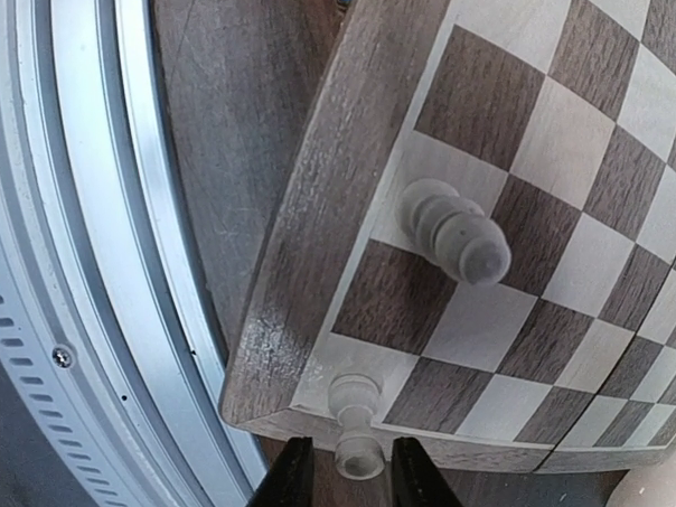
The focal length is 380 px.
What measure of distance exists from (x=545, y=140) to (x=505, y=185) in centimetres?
1.8

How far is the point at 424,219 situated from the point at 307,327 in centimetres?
5.1

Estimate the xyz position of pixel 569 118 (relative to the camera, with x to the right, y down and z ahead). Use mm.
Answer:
(66, -39, 90)

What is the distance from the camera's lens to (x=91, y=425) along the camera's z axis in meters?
0.15

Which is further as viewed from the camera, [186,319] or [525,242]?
[186,319]

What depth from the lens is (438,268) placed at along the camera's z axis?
0.10m

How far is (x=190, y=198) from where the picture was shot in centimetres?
11.8

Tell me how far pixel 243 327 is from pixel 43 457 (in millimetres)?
190

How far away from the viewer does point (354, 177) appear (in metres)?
0.10

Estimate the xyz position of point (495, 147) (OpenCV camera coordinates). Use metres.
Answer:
(0.042, -0.028, 0.093)

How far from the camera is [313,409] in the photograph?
12.0 cm

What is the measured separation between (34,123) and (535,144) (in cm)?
16.7

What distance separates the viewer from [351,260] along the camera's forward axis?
102mm

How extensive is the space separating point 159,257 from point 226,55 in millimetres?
72

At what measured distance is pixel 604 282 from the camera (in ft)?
0.36

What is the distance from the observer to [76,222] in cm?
11.7

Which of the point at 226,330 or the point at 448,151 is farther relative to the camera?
the point at 226,330

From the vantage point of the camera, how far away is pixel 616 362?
4.81 inches

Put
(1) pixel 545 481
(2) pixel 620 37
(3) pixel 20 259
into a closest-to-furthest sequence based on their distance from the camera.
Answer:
(2) pixel 620 37
(3) pixel 20 259
(1) pixel 545 481

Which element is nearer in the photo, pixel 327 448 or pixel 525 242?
pixel 525 242

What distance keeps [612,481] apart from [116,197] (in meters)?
0.36

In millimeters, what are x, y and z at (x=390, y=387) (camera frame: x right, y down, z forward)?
(17, 44, 118)

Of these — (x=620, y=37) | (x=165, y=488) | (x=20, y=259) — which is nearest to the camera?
(x=620, y=37)
